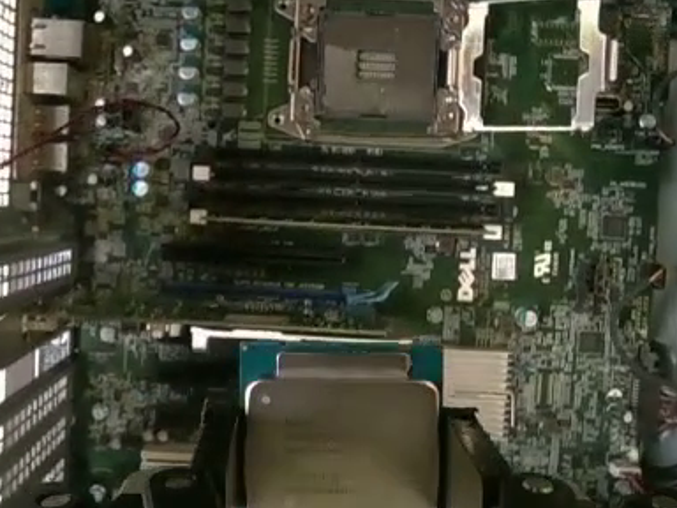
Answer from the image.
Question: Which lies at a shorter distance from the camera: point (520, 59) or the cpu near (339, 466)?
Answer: cpu near (339, 466)

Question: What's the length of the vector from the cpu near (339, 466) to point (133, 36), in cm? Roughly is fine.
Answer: 25

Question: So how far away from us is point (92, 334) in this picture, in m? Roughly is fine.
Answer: 0.34

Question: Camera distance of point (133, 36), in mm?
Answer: 332

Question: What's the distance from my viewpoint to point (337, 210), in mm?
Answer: 344

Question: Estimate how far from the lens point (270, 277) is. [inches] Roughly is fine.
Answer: 14

